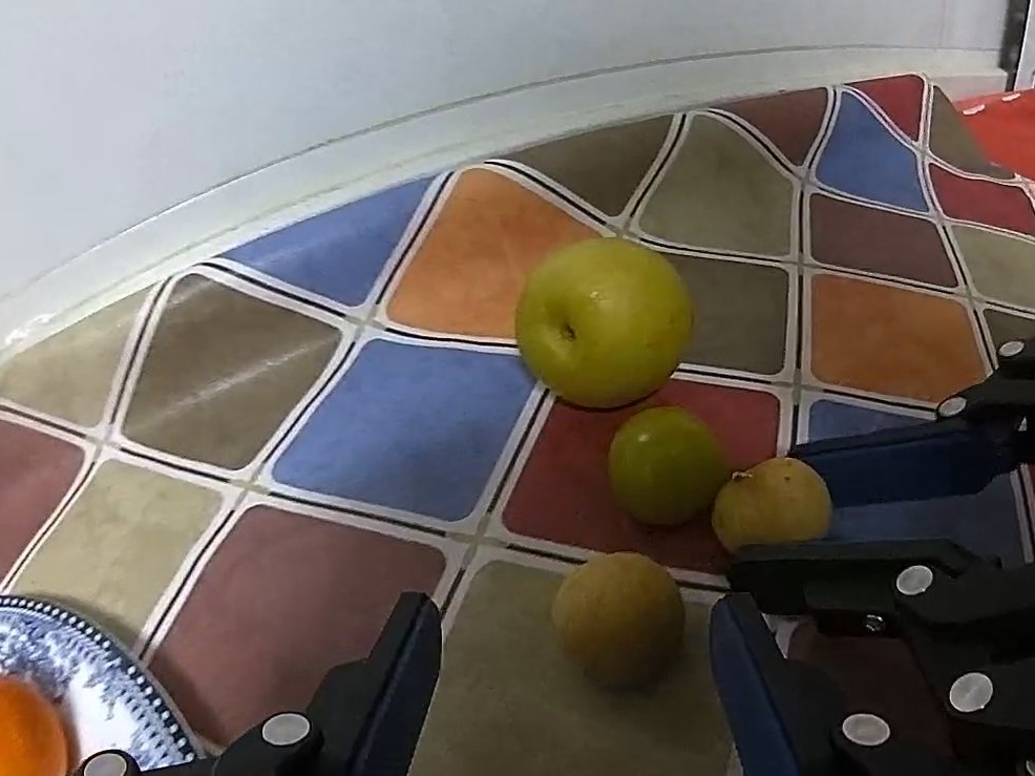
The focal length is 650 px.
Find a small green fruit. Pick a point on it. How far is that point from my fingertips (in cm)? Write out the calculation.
Where the fingertips would meet: at (571, 611), depth ≈ 13.1 cm
Small green fruit: at (666, 456), depth ≈ 15.0 cm
Ahead = object depth - fingertip depth = 15.0 - 13.1 = 1.9 cm
Right of the fingertips ≈ 2.2 cm
Down from the fingertips ≈ -3.2 cm
Total distance = √(ahead² + right² + down²) = √(1.9² + 2.2² + (-3.2)²) = 4.3 cm
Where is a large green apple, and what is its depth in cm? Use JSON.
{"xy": [602, 309], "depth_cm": 16.3}
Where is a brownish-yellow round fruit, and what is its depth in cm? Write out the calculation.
Location: (619, 612)
Edge pixels: (575, 661), (670, 576)
Size in pixels = √((670 - 575)² + (661 - 576)²) = 127 px
True size ≈ 2.6 cm
Depth = focal length · true size / size in pixels = 650 · 2.6 / 127 = 13.3 cm
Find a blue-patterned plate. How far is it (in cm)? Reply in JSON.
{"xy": [65, 655], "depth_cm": 12.4}
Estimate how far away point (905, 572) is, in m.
0.103
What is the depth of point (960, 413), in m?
0.128
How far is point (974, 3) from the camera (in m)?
0.350
